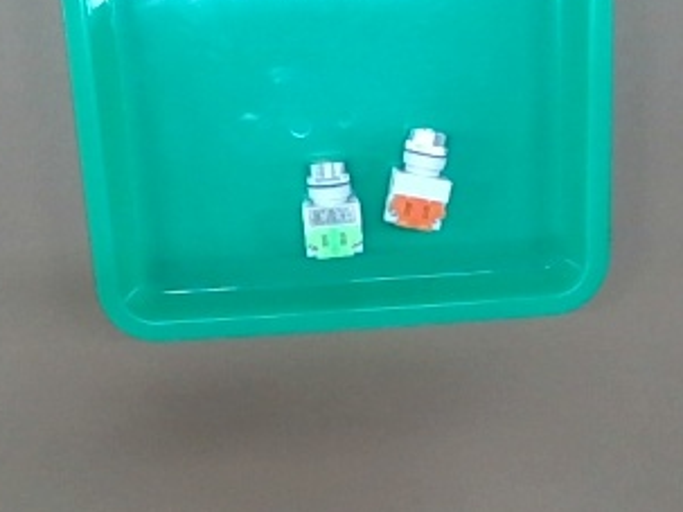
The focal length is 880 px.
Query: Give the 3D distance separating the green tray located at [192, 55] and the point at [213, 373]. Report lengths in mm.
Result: 214 millimeters.
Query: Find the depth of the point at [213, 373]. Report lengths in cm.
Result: 60.4 centimeters.
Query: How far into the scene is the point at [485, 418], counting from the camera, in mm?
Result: 623 millimeters.
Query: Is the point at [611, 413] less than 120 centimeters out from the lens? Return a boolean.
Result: True
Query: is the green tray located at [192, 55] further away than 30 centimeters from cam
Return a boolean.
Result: True
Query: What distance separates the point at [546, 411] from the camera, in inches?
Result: 24.6 inches.
